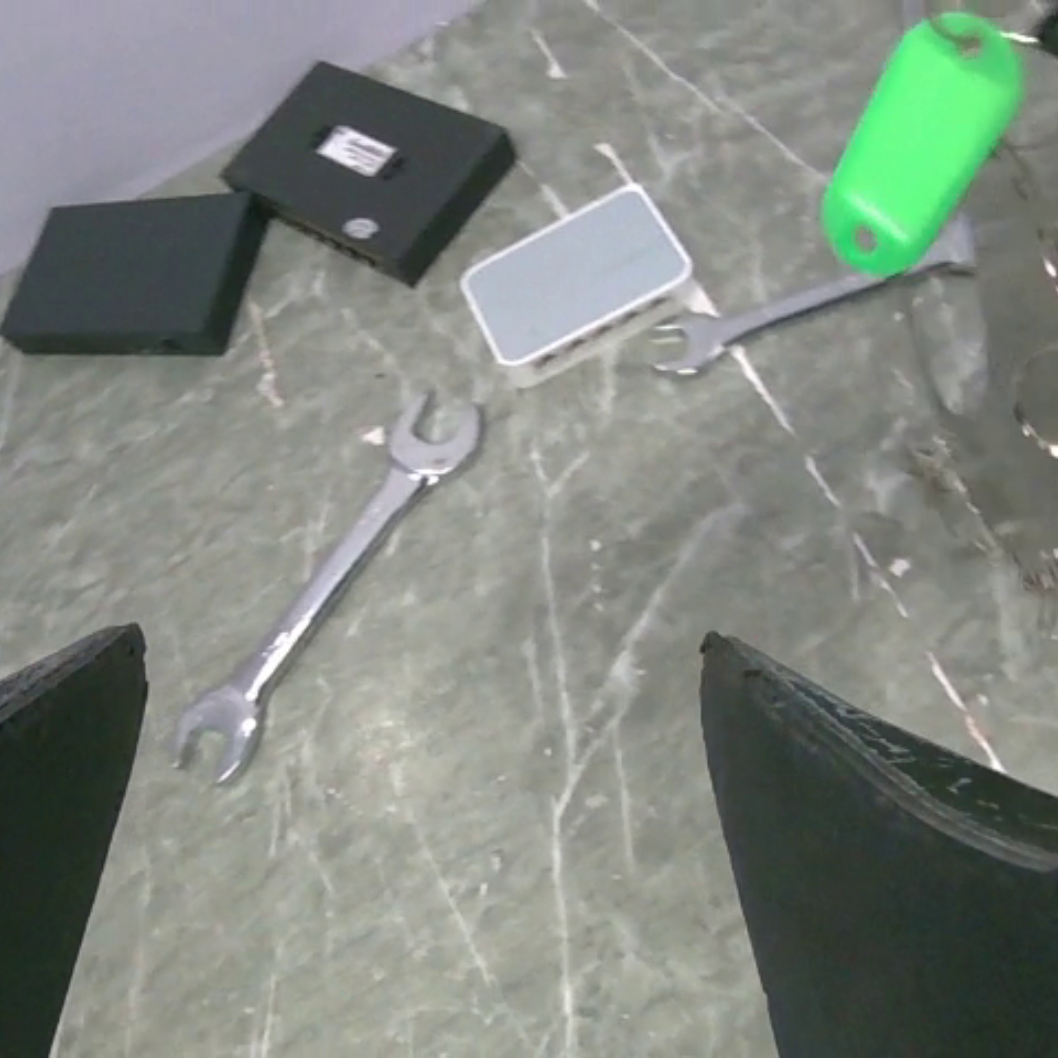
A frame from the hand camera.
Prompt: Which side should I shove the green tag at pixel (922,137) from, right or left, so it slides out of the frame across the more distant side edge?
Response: right

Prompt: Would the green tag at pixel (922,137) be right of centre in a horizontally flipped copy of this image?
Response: no

